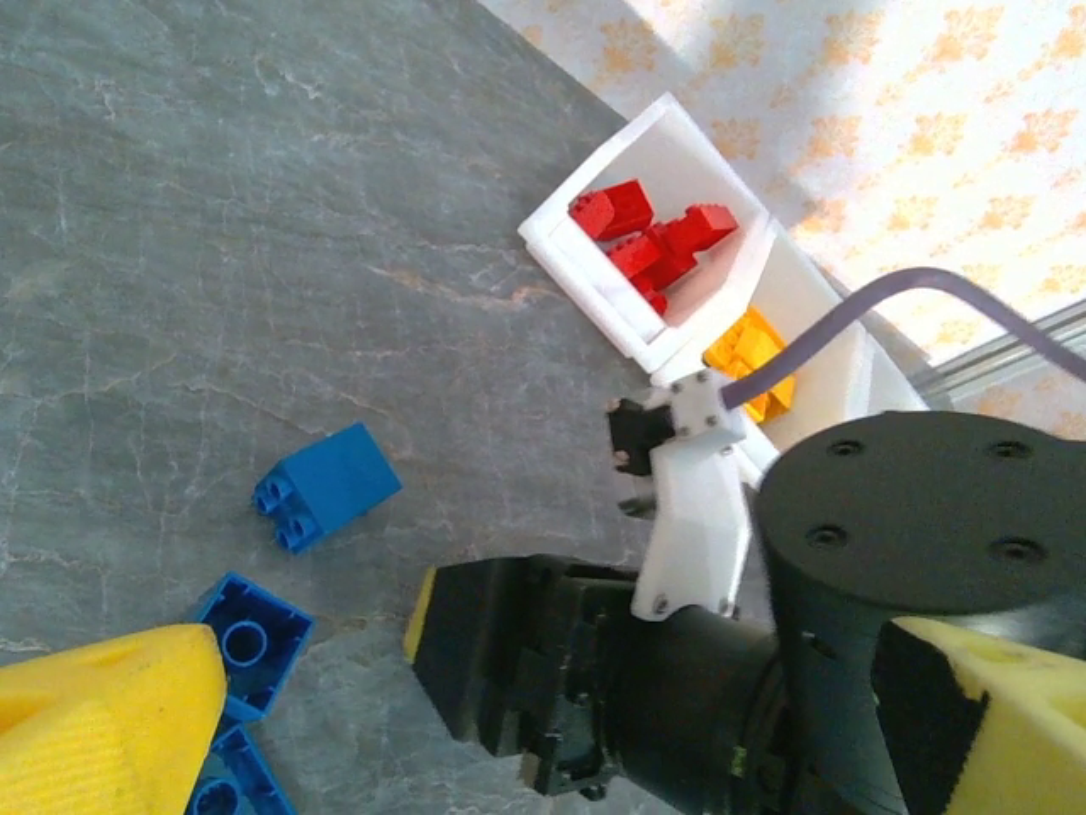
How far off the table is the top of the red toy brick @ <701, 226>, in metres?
0.070 meters.
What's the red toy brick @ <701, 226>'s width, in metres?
0.030 meters.
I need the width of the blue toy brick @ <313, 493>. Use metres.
0.031 meters.
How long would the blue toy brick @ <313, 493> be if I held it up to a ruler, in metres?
0.048 meters.
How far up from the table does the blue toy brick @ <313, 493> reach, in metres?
0.032 meters.
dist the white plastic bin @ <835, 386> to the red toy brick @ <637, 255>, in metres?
0.171 meters.
